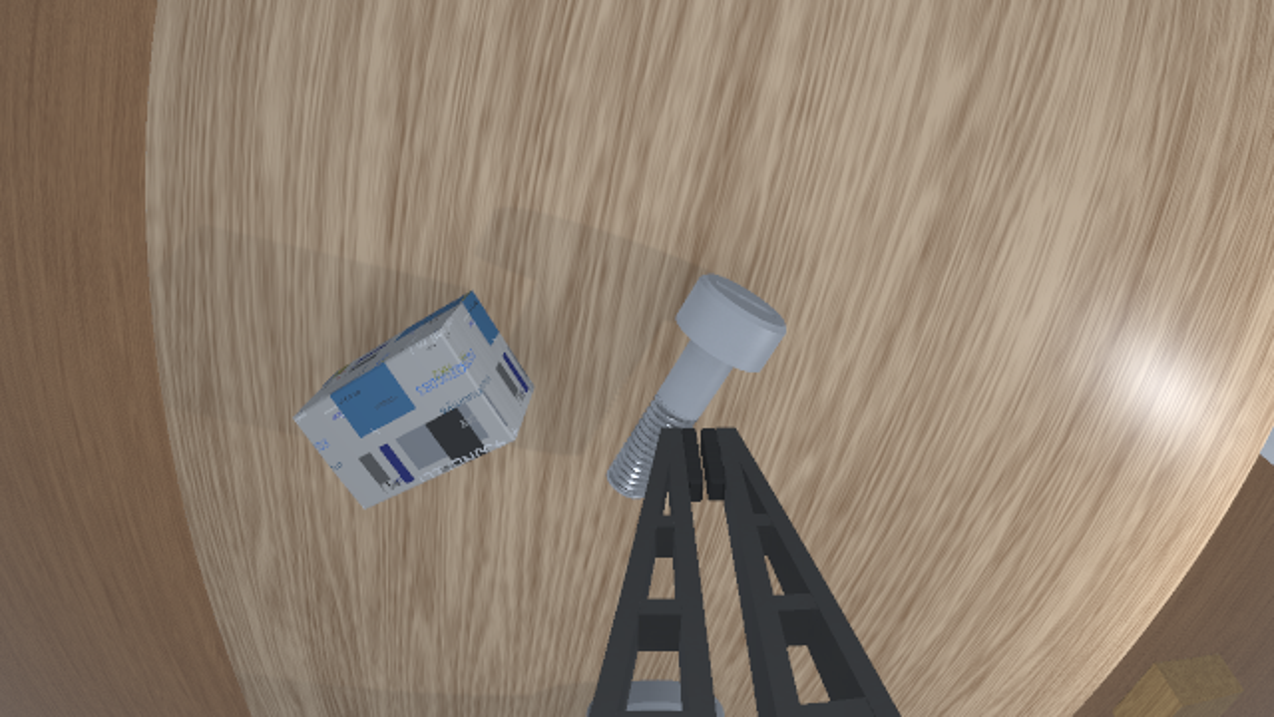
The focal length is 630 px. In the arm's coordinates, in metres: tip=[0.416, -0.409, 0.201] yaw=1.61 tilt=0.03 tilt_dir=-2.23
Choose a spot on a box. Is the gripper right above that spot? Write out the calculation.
Box: at (419, 403)
Spot straight below the gripper: (671, 238)
Offset right in the image ≈ -0.091 m
Offset up in the image ≈ -0.050 m
Image right, in the arm's axes = (cos(yaw), sin(yaw)) = (cos(1.61), sin(1.61)) = (-0.039, 0.999)
Image up, in the arm's axes = (-sin(yaw), cos(yaw)) = (-0.999, -0.039)
Move = offset right · image right + offset up · image up = -0.091 · (-0.039, 0.999) + (-0.050) · (-0.999, -0.039) = (0.053, -0.089) m
New position = tip + move = (0.416, -0.409) + (0.053, -0.089) = (0.469, -0.498) m
Length of the move = √(0.053² + (-0.089)²) = 0.104 m
Lined up (within 0.02 m)? 0.104 ≥ 0.02, so no
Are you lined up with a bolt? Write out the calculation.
Bolt: at (699, 369)
Spot straight below the gripper: (671, 238)
Offset right in the image ≈ 0.010 m
Offset up in the image ≈ -0.042 m
Image right, in the arm's axes = (cos(yaw), sin(yaw)) = (cos(1.61), sin(1.61)) = (-0.039, 0.999)
Image up, in the arm's axes = (-sin(yaw), cos(yaw)) = (-0.999, -0.039)
Move = offset right · image right + offset up · image up = 0.010 · (-0.039, 0.999) + (-0.042) · (-0.999, -0.039) = (0.042, 0.012) m
New position = tip + move = (0.416, -0.409) + (0.042, 0.012) = (0.458, -0.397) m
Length of the move = √(0.042² + 0.012²) = 0.044 m
Lined up (within 0.02 m)? 0.044 ≥ 0.02, so no
